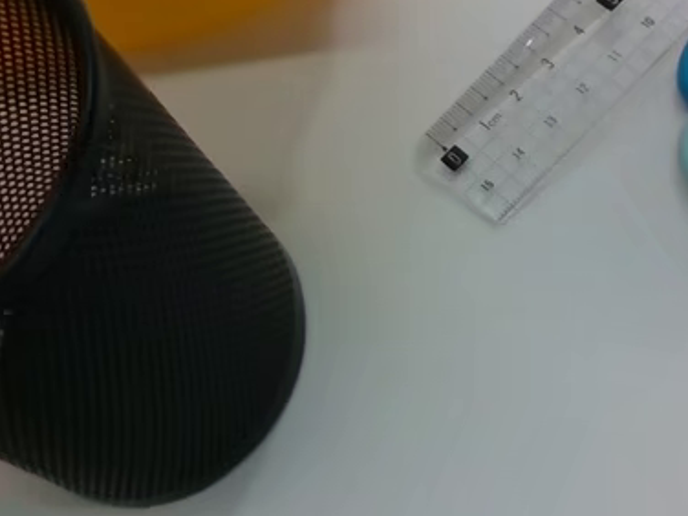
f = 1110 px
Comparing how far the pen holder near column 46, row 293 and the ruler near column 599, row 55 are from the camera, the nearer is the pen holder.
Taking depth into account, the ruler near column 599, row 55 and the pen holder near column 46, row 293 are 14.7 cm apart.
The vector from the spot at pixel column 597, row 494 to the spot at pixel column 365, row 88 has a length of 11.5 cm.
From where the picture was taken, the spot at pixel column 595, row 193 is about 25.2 cm away.
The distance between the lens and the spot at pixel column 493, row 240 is 25.5 cm.
